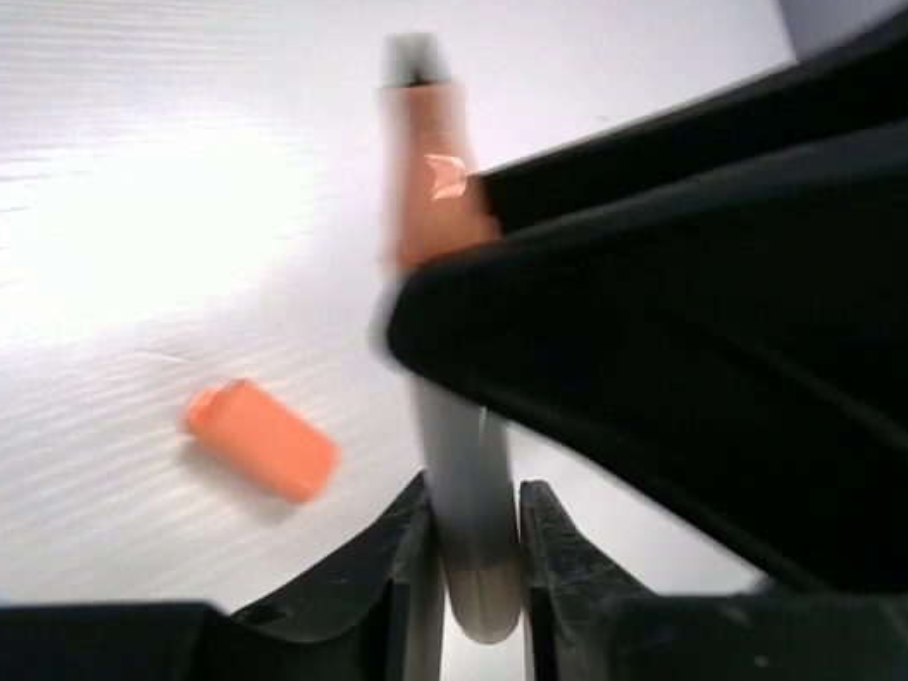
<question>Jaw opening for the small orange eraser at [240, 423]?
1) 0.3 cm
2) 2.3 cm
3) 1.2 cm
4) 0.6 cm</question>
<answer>2</answer>
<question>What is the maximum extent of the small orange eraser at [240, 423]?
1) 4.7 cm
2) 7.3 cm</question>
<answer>1</answer>
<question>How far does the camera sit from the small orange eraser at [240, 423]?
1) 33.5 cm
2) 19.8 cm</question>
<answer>2</answer>
